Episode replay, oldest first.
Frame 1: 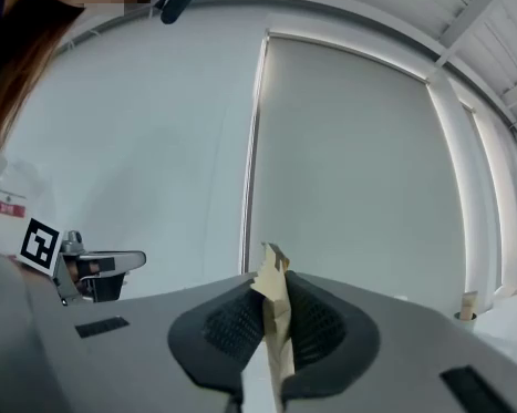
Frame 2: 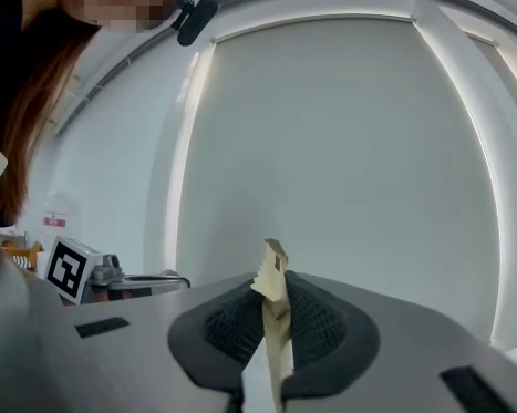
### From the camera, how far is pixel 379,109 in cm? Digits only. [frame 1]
83.1

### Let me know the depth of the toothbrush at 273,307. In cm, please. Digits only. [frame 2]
9.3

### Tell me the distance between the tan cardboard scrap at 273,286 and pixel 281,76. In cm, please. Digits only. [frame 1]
114.0

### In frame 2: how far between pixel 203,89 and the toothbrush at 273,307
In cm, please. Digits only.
124.8

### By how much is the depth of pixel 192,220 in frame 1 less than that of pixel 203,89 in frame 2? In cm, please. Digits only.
41.8

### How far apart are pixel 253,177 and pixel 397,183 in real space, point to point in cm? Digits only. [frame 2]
60.7

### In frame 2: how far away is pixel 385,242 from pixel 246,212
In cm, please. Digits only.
57.5

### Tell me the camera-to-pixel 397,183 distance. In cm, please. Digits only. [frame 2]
52.9

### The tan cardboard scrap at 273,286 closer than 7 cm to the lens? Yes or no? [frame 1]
no

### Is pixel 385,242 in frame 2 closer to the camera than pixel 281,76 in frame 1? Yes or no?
yes

